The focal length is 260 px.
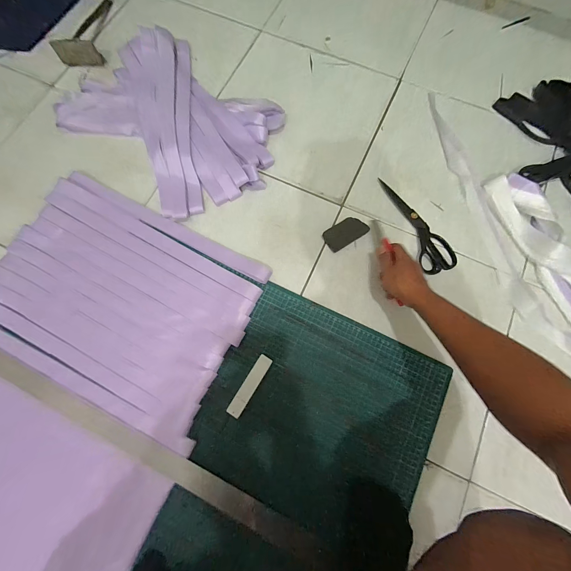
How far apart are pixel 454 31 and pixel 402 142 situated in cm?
37.3

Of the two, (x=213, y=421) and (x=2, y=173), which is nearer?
(x=213, y=421)

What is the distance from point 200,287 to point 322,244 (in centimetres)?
27.0

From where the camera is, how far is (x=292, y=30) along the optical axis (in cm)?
69.8

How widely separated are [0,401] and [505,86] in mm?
1389

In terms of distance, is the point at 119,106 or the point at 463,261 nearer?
the point at 463,261

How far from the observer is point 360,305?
1.760 feet

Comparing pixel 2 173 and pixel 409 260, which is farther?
pixel 2 173

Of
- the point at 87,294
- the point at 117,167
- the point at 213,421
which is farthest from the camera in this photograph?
the point at 117,167

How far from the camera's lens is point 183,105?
0.582 meters

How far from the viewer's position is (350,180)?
0.592m

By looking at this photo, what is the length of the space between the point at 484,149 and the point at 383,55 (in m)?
0.363

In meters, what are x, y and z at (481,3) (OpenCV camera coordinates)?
(0.522, -0.753, 0.690)

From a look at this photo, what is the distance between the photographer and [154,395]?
48.2 cm

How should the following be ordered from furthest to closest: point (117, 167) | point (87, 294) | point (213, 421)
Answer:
1. point (117, 167)
2. point (87, 294)
3. point (213, 421)

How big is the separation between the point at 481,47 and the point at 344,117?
1.372 feet

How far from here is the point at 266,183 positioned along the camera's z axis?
0.586 meters

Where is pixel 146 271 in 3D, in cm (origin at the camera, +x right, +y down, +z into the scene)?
(-28.6, -2.9, 53.6)

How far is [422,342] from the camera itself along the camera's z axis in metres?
0.505

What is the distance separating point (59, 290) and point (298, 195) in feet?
1.759

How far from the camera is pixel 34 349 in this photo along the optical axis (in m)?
0.503

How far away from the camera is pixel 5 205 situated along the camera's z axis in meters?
0.594

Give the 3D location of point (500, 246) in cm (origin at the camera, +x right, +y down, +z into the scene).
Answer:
(46.0, -8.3, 56.2)
